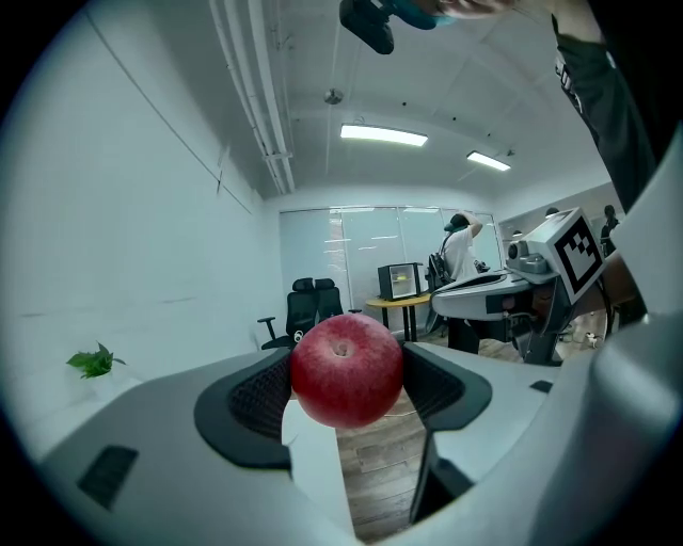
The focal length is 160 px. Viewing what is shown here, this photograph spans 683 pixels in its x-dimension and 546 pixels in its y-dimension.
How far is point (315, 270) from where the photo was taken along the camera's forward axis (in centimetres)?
256.8

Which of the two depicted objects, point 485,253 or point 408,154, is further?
point 485,253

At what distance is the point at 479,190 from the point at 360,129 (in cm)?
373.2

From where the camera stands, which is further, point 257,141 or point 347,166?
point 347,166

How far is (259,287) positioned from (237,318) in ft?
2.425

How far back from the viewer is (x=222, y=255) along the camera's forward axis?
4.149ft

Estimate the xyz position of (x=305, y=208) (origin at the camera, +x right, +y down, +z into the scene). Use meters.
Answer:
(-0.642, -1.030, 2.588)

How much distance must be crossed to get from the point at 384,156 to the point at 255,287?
3.315 m

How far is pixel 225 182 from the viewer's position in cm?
128.0

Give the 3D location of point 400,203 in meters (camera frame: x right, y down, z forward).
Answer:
(1.078, -1.260, 2.843)

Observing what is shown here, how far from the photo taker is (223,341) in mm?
1109

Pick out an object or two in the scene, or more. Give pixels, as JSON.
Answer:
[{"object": "apple", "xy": [348, 369]}]

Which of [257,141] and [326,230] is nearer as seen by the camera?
[257,141]

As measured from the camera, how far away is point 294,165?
2.597 metres

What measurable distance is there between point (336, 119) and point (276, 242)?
6.811 ft

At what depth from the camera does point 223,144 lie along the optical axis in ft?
3.716

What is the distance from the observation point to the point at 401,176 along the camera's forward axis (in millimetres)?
2875

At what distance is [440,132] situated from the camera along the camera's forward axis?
6.589 feet
